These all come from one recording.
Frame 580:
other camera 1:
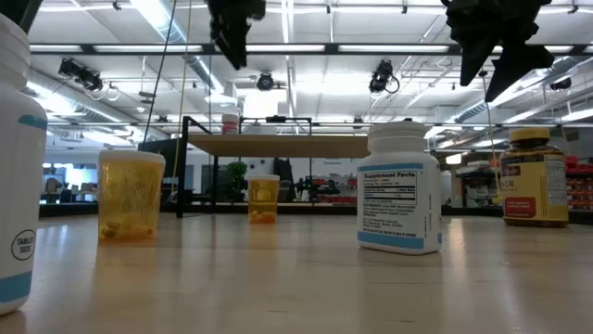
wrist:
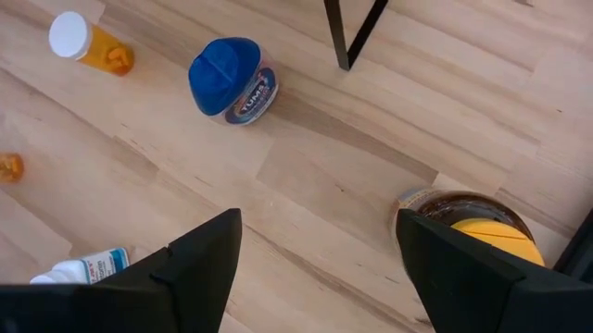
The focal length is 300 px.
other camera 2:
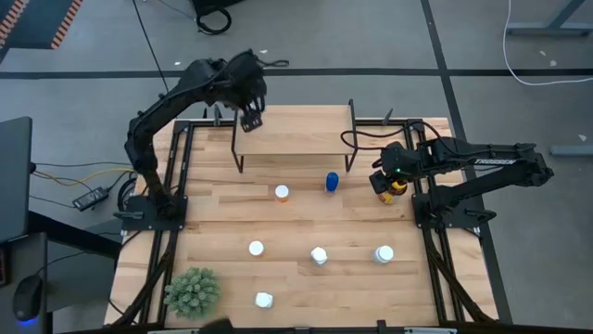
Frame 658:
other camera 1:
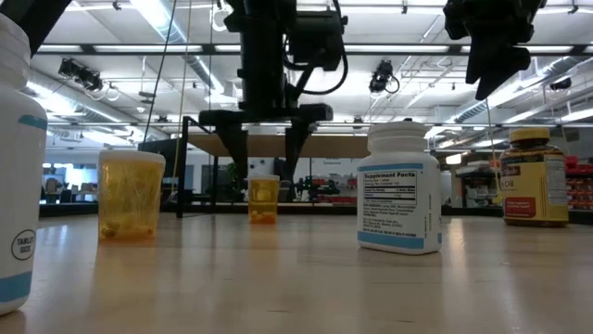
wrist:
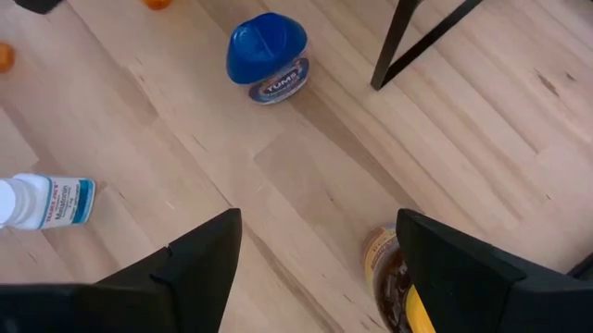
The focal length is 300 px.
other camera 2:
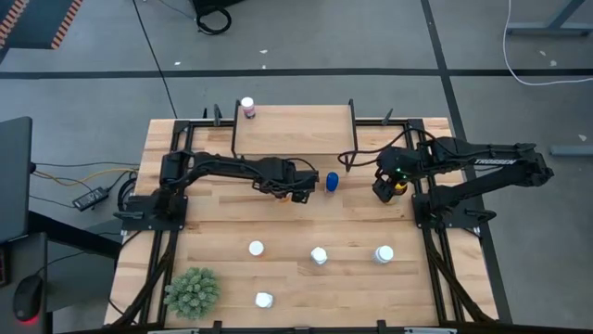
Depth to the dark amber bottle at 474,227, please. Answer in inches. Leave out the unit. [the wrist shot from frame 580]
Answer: 5.8
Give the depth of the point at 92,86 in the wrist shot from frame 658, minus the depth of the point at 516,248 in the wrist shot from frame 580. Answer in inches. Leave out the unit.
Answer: 7.7
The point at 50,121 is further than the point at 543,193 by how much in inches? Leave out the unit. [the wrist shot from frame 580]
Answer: 4.7
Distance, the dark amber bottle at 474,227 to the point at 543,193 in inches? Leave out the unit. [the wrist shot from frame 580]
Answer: 6.5
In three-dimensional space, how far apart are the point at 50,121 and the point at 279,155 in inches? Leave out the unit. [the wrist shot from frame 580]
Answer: 11.9
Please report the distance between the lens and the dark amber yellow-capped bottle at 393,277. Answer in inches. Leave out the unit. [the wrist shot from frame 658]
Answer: 7.3
